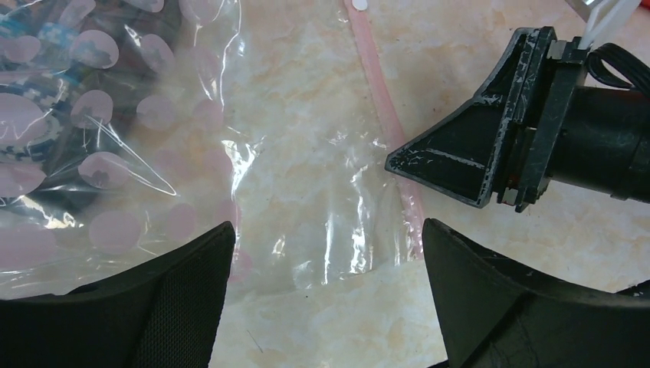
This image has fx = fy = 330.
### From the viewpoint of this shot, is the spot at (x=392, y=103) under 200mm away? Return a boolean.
False

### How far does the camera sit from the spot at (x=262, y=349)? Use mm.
~244mm

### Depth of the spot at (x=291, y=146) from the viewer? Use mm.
~284mm

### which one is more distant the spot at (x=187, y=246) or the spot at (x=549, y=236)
The spot at (x=549, y=236)

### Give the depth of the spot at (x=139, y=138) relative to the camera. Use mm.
~274mm

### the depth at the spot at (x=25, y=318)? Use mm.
~48mm

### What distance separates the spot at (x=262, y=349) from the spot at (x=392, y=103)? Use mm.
~232mm

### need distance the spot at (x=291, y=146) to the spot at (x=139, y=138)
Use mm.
~127mm

